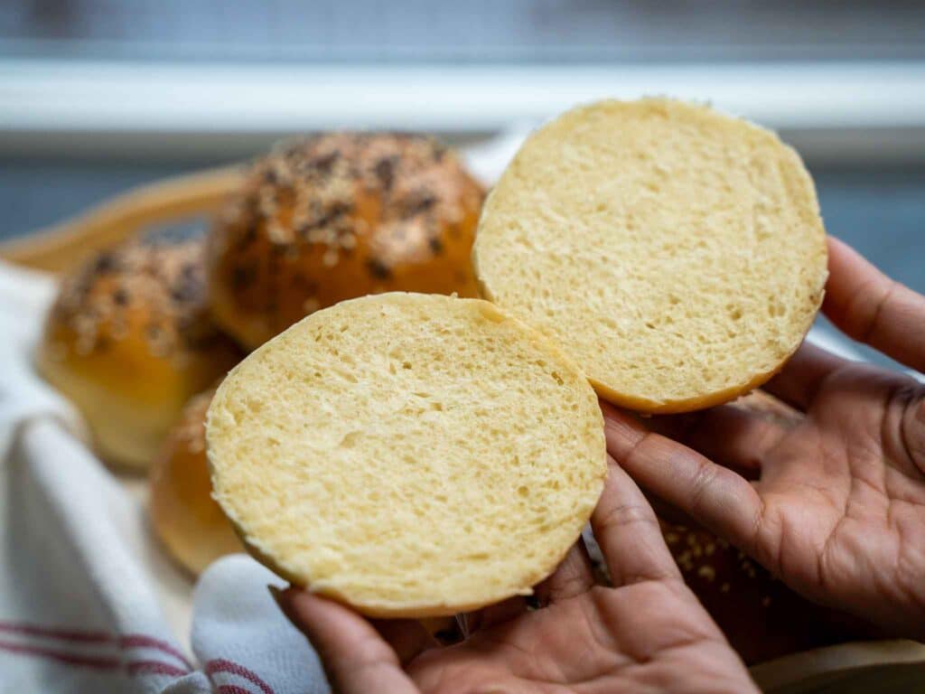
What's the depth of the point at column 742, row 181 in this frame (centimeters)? 37.8 cm
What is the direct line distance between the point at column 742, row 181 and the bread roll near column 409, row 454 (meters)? 0.126 m
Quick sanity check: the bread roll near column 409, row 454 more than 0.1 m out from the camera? yes
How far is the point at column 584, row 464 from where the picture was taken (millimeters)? 334 mm
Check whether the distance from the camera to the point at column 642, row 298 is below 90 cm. yes
